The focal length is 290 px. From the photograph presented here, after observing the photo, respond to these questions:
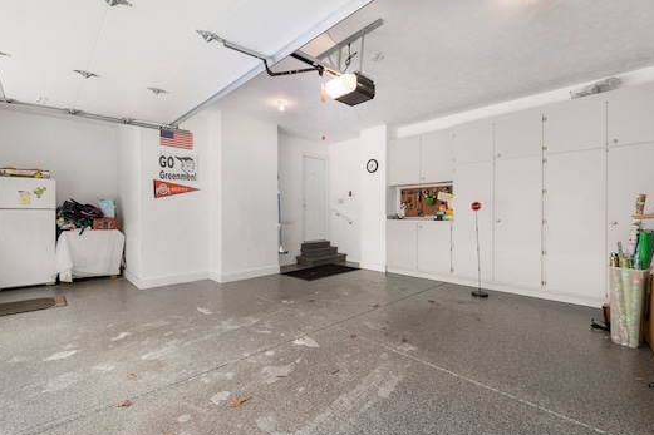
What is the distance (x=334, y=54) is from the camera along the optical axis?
3363mm

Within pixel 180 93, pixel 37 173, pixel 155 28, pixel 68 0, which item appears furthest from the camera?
pixel 37 173

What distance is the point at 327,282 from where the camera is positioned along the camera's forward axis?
5344 millimetres

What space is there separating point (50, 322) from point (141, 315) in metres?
0.94

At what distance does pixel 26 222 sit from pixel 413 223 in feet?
22.4

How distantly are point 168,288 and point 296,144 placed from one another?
4.34m

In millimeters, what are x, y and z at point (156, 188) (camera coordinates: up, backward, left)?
(495, -4953, 2953)

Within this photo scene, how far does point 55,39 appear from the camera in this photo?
2262 mm

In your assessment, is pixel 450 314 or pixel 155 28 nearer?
pixel 155 28

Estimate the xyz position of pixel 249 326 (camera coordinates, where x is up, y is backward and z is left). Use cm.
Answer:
(-122, -324, 87)

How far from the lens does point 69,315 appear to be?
3.53 meters

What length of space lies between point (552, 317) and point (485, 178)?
2.30 m

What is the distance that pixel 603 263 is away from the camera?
13.1 ft

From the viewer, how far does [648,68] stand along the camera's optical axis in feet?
12.7

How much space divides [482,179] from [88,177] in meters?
7.67

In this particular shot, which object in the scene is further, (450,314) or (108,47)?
(450,314)

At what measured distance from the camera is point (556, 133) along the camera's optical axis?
4.33m

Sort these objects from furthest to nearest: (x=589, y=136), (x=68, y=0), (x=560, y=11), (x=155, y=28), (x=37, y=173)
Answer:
(x=37, y=173) > (x=589, y=136) > (x=560, y=11) > (x=155, y=28) > (x=68, y=0)

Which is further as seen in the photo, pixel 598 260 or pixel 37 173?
pixel 37 173

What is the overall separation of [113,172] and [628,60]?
8.77 m

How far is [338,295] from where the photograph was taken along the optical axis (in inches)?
178

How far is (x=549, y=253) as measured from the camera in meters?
4.39

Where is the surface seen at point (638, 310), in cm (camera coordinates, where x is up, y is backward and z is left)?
(-88, -286, -293)
